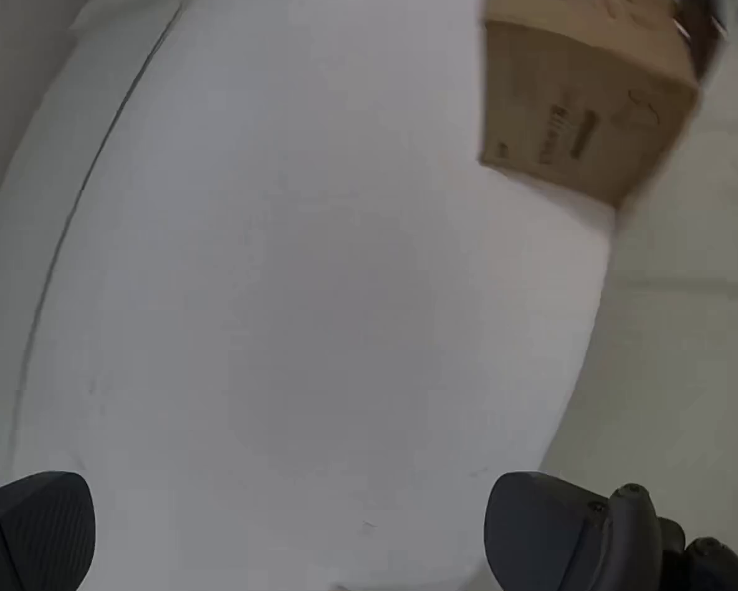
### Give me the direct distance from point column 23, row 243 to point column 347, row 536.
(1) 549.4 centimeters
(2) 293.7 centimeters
(2) 293.7 centimeters

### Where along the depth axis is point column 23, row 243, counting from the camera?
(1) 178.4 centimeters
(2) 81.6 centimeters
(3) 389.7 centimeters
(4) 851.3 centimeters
(1) 178.4 centimeters

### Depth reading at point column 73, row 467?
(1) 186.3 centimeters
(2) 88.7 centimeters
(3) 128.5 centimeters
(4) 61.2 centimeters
(3) 128.5 centimeters

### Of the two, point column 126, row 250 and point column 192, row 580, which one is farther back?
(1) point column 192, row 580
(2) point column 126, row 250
(2) point column 126, row 250

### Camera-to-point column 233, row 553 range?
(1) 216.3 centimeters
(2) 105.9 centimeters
(2) 105.9 centimeters

